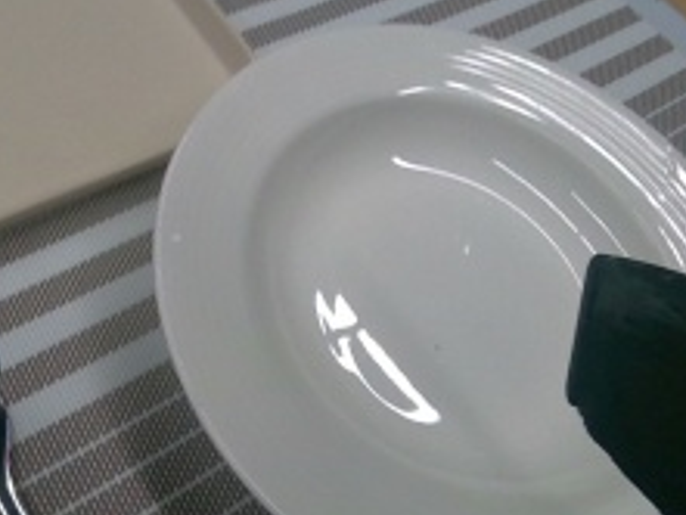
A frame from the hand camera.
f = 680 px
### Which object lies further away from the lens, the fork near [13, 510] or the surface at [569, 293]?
surface at [569, 293]

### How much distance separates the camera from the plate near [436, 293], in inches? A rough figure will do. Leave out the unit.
10

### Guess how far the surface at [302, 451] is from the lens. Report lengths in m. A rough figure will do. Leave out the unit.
0.19

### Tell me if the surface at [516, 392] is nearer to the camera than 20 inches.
Yep

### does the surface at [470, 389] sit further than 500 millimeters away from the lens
Nope

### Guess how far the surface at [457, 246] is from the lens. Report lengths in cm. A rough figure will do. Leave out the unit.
26

